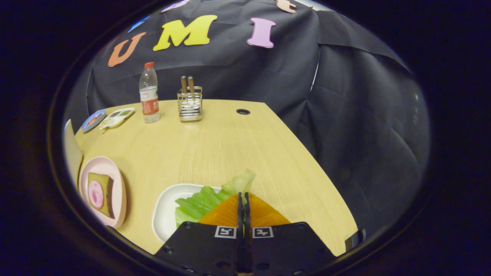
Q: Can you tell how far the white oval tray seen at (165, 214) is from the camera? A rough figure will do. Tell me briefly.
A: 12cm from the camera.
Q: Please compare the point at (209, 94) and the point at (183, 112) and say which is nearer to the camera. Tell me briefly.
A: Looks like the point at (183, 112).
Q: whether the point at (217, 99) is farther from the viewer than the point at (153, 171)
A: yes
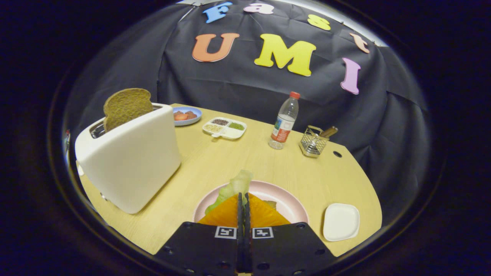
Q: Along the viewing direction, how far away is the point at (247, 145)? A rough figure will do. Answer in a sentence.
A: It's about 43cm away.
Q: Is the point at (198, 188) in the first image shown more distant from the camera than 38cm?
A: no
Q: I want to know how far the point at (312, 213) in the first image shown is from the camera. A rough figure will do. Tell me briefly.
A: About 16cm.
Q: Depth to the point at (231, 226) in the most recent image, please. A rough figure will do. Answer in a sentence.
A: I'd say 7cm.
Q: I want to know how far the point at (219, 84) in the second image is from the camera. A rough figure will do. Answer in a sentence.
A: It's 70cm away.
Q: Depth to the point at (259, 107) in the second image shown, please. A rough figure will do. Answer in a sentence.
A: It's about 75cm away.
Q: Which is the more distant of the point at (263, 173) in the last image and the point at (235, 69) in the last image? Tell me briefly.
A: Probably the point at (235, 69) in the last image.
